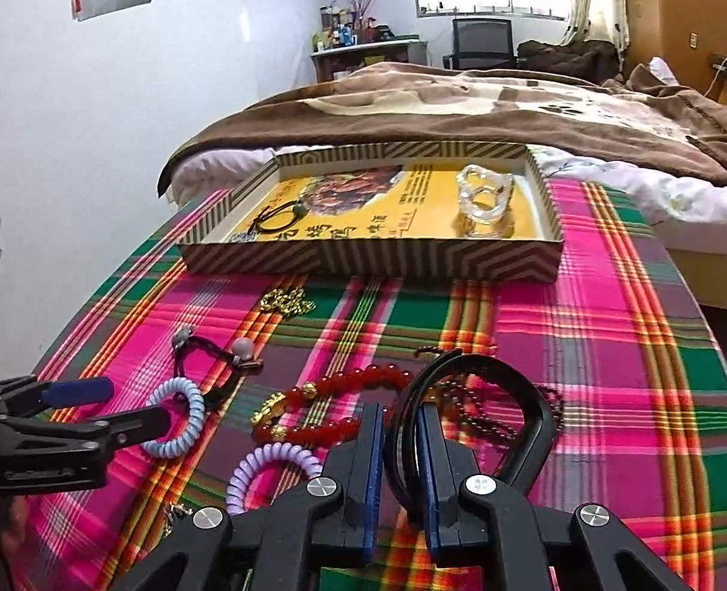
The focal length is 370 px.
Is the tray at (x=374, y=263) out past 11cm from the camera? Write 1 for yes and 0 for no.
1
Is the cloth at (x=608, y=351) out past 10cm from the camera? Write 1 for yes and 0 for no.
1
Is the beads at (x=338, y=387) out past 40cm from the camera? Write 1 for yes and 0 for no.
0
Is point (x=343, y=467) out past 4cm from the camera? Write 1 for yes and 0 for no.
1
